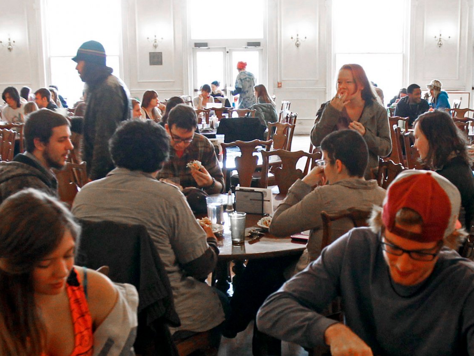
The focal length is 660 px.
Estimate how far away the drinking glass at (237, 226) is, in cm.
299.8
